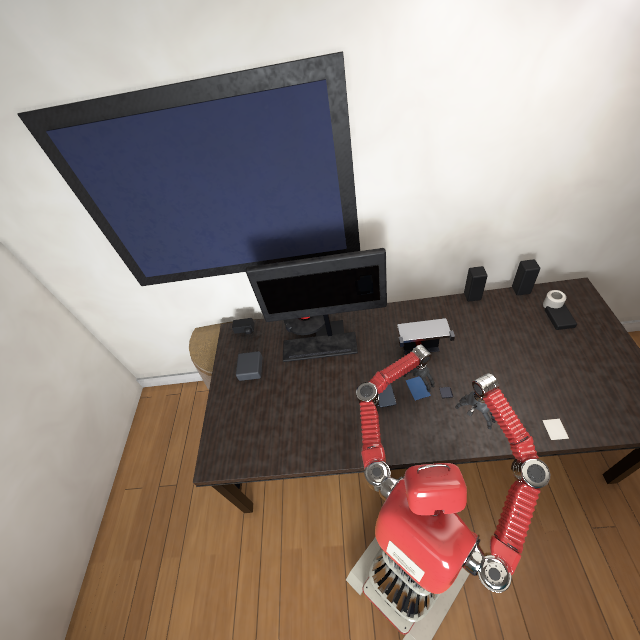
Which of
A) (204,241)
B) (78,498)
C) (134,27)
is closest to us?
(134,27)

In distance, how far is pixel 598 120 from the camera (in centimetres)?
170.6

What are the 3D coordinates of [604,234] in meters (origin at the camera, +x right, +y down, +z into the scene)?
(1.680, -0.505, 2.203)

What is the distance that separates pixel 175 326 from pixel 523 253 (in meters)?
2.37

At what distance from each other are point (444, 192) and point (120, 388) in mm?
2737

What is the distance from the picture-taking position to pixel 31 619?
1992 mm

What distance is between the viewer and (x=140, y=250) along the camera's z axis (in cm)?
213.8

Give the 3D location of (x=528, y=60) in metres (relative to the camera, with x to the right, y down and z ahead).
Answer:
(0.847, -1.055, 1.516)

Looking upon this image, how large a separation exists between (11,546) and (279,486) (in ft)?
4.79

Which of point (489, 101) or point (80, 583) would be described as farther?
point (80, 583)

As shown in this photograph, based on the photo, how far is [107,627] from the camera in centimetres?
218.5

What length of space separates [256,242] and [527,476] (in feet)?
5.51

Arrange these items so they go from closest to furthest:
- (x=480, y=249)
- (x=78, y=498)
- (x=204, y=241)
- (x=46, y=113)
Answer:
(x=46, y=113), (x=204, y=241), (x=480, y=249), (x=78, y=498)

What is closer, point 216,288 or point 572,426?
point 572,426

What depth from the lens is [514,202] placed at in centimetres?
201.7

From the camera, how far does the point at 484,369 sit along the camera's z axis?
204.9 centimetres

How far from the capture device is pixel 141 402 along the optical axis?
10.406 ft

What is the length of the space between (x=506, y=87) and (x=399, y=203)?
2.167ft

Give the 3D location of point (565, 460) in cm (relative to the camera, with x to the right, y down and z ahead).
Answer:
(157.4, 90.1, 239.1)

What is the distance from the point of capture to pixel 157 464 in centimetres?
279.0

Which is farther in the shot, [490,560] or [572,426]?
[572,426]

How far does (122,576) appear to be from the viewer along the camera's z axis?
7.692 feet

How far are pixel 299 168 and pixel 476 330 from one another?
4.486ft
